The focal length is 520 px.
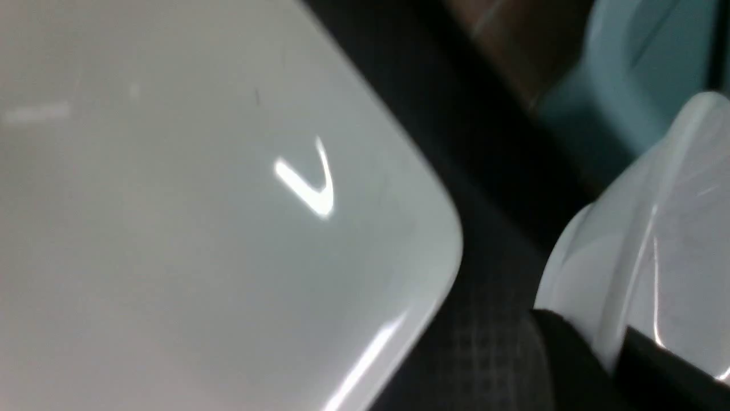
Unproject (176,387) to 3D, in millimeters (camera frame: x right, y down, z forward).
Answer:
(-83, 72, 217)

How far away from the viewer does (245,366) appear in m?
0.23

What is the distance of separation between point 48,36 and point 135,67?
3.2 cm

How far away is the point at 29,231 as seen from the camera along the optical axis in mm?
202

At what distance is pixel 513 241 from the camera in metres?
0.26

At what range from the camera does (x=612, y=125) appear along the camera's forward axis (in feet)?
0.65

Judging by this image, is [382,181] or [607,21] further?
[382,181]

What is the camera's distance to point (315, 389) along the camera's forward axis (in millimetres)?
231

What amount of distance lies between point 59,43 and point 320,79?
102 mm

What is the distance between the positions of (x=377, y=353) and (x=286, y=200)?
0.267 feet

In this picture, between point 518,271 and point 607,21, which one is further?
point 518,271

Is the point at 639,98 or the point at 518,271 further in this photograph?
the point at 518,271

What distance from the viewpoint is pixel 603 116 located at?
20.2 cm

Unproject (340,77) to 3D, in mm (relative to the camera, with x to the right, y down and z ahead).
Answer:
(-16, -61, 229)

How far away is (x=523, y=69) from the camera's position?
10.27 inches

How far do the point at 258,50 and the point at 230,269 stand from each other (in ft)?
0.31

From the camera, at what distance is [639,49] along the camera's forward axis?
0.29 meters
